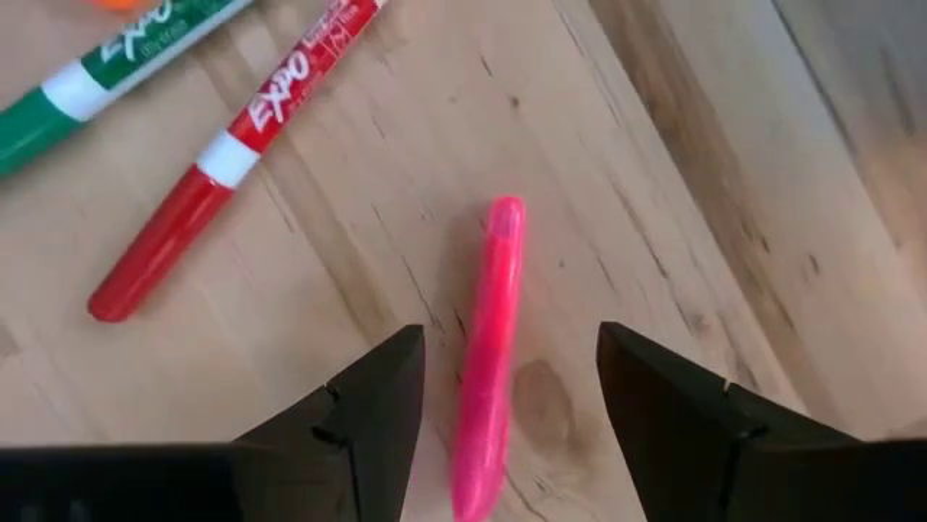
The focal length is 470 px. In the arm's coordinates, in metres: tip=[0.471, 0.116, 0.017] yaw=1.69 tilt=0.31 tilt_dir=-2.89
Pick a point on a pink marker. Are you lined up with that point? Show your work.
Pink marker: at (488, 348)
Spot straight below the gripper: (516, 325)
Error right in the image ≈ -0.007 m
Error up in the image ≈ -0.006 m
Image right, in the arm's axes = (cos(yaw), sin(yaw)) = (cos(1.69), sin(1.69)) = (-0.119, 0.993)
Image up, in the arm's axes = (-sin(yaw), cos(yaw)) = (-0.993, -0.119)
Move = error right * image right + error up * image up = -0.007 * (-0.119, 0.993) + (-0.006) * (-0.993, -0.119) = (0.007, -0.006) m
Goal = tip + move = (0.471, 0.116) + (0.007, -0.006) = (0.478, 0.110) m
Distance to move = sqrt(0.007^2 + (-0.006)^2) = 0.009 m
Lined up (within 0.02 m)? 0.009 < 0.02, so yes
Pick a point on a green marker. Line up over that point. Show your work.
Green marker: at (109, 65)
Spot straight below the gripper: (516, 325)
Error right in the image ≈ -0.102 m
Error up in the image ≈ 0.067 m
Image right, in the arm's axes = (cos(yaw), sin(yaw)) = (cos(1.69), sin(1.69)) = (-0.119, 0.993)
Image up, in the arm's axes = (-sin(yaw), cos(yaw)) = (-0.993, -0.119)
Move = error right * image right + error up * image up = -0.102 * (-0.119, 0.993) + 0.067 * (-0.993, -0.119) = (-0.054, -0.109) m
Goal = tip + move = (0.471, 0.116) + (-0.054, -0.109) = (0.417, 0.007) m
Distance to move = sqrt((-0.054)^2 + (-0.109)^2) = 0.122 m
Lined up before moving (within 0.02 m)? 0.122 >= 0.02, so no
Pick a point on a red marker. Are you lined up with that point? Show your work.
Red marker: at (219, 167)
Spot straight below the gripper: (516, 325)
Error right in the image ≈ -0.075 m
Error up in the image ≈ 0.041 m
Image right, in the arm's axes = (cos(yaw), sin(yaw)) = (cos(1.69), sin(1.69)) = (-0.119, 0.993)
Image up, in the arm's axes = (-sin(yaw), cos(yaw)) = (-0.993, -0.119)
Move = error right * image right + error up * image up = -0.075 * (-0.119, 0.993) + 0.041 * (-0.993, -0.119) = (-0.032, -0.079) m
Goal = tip + move = (0.471, 0.116) + (-0.032, -0.079) = (0.439, 0.037) m
Distance to move = sqrt((-0.032)^2 + (-0.079)^2) = 0.085 m
Lined up (within 0.02 m)? 0.085 >= 0.02, so no
